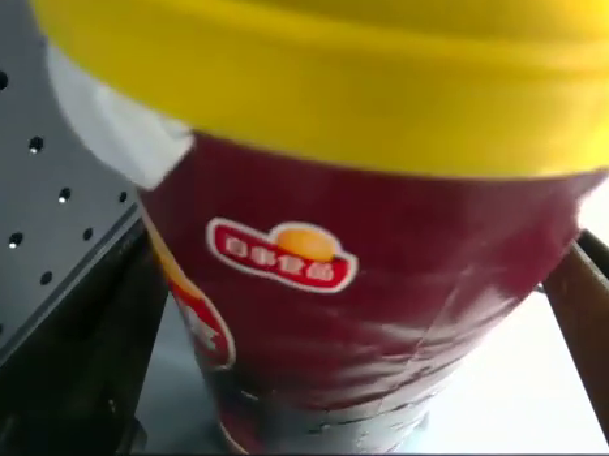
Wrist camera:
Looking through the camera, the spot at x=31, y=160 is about 15.7 centimetres away.
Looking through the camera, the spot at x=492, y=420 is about 18.4 centimetres away.
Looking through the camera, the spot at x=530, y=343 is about 20.9 centimetres away.
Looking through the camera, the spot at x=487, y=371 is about 19.8 centimetres away.
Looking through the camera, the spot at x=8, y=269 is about 16.0 centimetres away.
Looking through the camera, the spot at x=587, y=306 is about 9.1 centimetres away.
